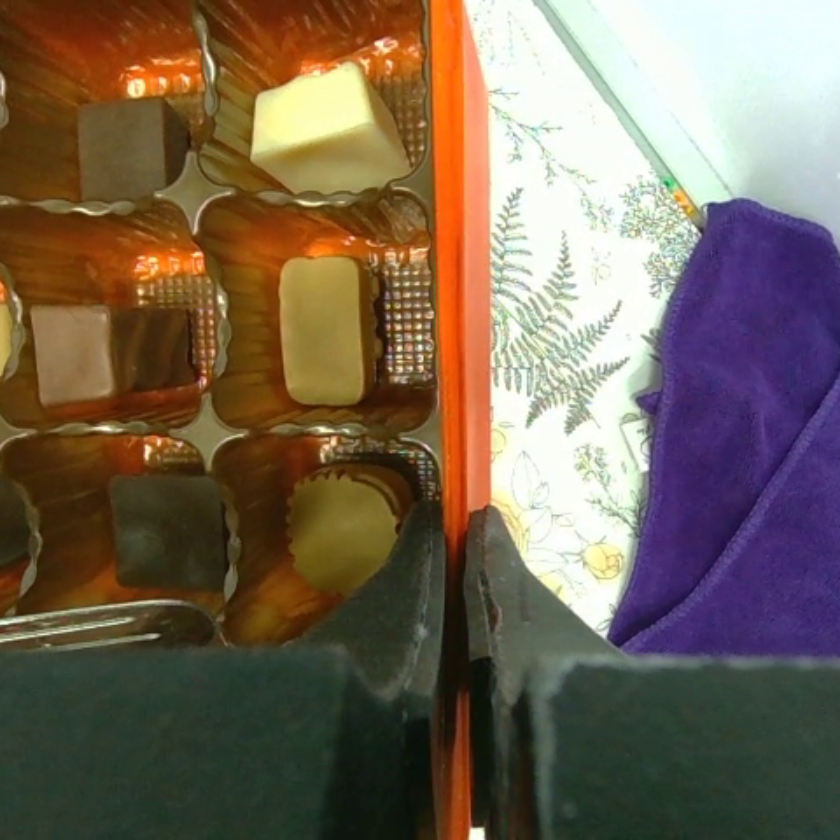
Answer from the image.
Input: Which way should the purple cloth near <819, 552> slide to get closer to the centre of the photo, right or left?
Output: left
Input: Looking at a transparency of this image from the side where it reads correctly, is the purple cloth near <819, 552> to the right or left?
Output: right
